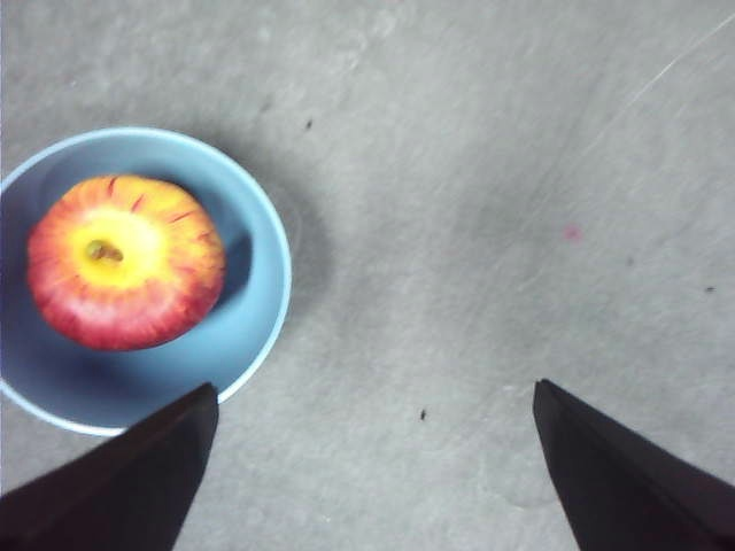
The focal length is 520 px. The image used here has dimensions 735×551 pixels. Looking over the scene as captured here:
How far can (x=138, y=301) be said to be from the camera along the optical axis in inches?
7.51

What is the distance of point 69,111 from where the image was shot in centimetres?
26.1

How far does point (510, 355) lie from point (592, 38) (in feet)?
0.658

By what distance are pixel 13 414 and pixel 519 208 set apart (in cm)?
27.2

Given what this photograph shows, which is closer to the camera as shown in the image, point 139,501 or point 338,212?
point 139,501

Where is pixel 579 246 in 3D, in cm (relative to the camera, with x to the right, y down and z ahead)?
(11.5, -1.6, 29.5)

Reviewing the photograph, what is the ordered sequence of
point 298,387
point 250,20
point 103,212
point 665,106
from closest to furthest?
point 103,212 → point 298,387 → point 250,20 → point 665,106

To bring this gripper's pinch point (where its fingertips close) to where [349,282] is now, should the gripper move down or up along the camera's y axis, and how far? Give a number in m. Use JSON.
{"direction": "up", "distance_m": 0.025}

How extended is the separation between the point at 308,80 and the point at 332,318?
13.1 centimetres

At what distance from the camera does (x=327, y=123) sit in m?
0.282

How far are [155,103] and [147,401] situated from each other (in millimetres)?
152

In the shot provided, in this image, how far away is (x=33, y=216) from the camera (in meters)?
0.206

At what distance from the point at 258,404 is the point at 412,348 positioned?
0.271 feet

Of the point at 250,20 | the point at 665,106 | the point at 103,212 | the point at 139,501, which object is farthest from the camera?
the point at 665,106

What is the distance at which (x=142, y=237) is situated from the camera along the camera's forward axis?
195 mm

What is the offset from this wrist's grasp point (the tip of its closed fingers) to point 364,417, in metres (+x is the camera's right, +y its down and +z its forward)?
(-0.007, 0.043, 0.139)

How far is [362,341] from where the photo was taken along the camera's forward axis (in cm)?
26.8

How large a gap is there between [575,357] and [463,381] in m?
0.066

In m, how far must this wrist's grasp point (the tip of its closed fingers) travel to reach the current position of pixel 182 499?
0.047

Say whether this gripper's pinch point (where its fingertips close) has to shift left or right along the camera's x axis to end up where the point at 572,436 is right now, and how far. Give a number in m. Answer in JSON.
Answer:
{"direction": "right", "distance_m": 0.037}

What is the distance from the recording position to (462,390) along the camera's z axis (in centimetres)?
27.2

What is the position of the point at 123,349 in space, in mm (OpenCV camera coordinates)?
(-95, 28, 195)

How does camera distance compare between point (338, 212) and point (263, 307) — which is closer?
point (263, 307)

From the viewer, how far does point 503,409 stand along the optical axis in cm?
27.4

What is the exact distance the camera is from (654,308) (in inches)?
11.70

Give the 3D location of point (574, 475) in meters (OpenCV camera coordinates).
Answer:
(0.039, 0.039, 0.101)
